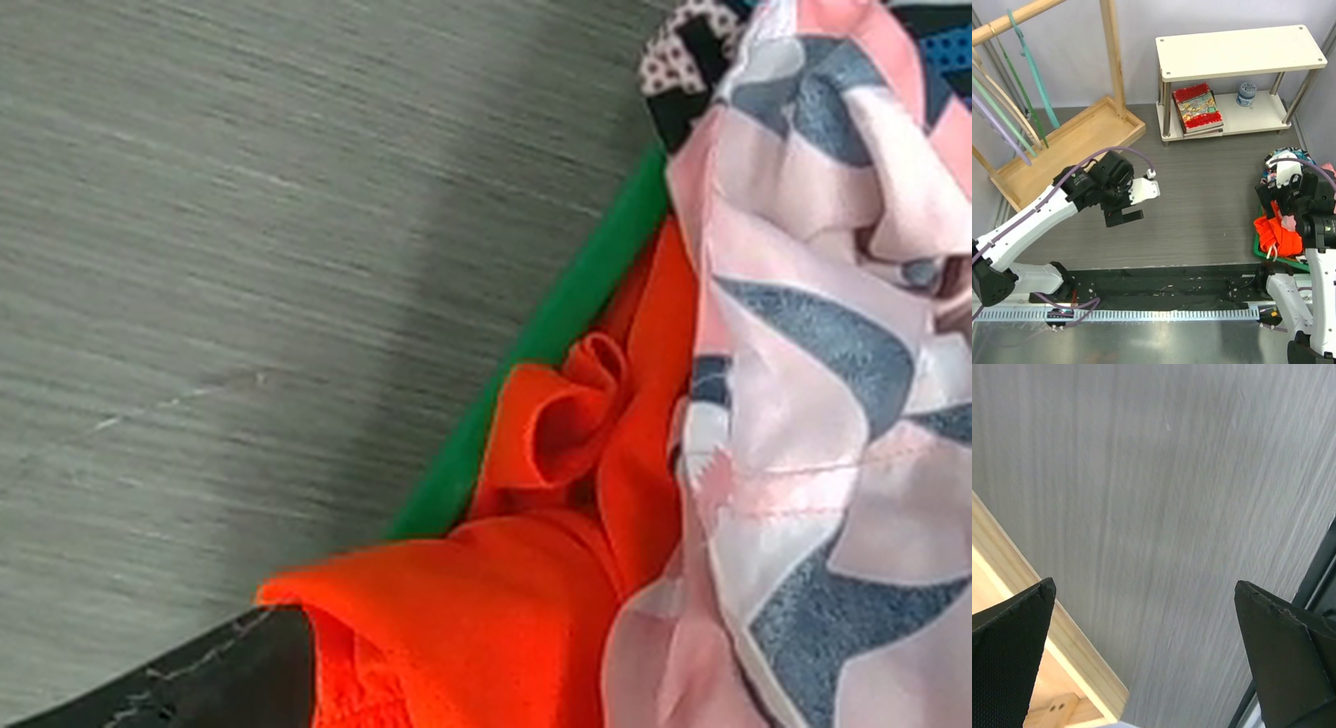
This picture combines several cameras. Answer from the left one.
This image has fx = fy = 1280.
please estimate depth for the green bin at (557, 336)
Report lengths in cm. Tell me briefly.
The distance from the camera to the green bin at (557, 336) is 30.6 centimetres.
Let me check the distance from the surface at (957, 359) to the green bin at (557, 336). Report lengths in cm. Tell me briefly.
The distance of the surface at (957, 359) from the green bin at (557, 336) is about 9.8 centimetres.
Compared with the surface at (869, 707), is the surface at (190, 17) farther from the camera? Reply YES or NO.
YES
